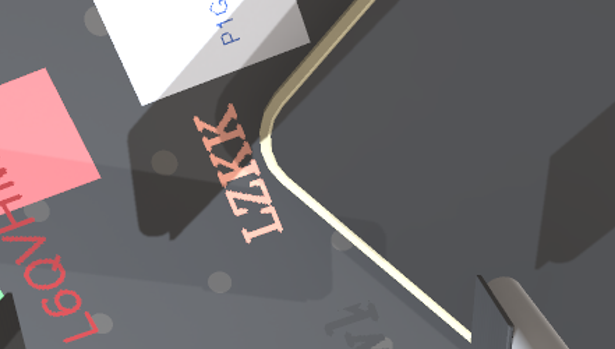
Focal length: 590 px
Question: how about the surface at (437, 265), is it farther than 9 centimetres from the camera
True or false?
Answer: true

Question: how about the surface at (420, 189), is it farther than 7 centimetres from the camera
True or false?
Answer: true

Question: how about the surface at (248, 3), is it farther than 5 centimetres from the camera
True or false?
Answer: true

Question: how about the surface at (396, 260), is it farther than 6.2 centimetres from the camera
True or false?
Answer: true

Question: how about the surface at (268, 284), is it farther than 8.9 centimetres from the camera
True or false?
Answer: true

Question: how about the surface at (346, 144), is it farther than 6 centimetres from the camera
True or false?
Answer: true

